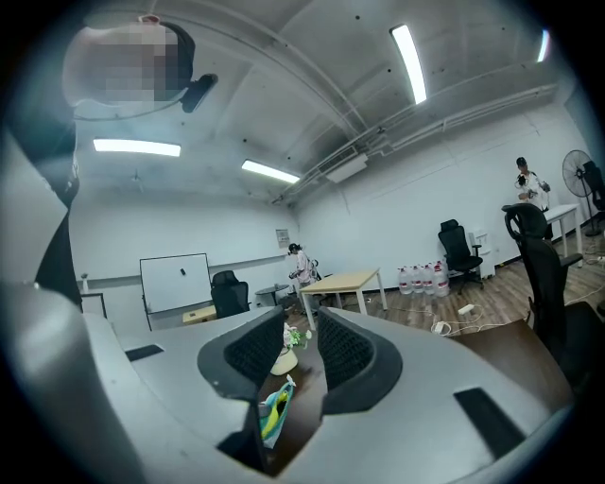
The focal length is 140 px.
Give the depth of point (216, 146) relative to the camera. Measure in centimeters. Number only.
212.6
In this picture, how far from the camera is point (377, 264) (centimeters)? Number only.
305.1
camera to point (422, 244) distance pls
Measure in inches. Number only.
93.3
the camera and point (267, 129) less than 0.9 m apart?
no
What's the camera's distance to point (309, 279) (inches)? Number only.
121.2
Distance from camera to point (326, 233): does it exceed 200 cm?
yes
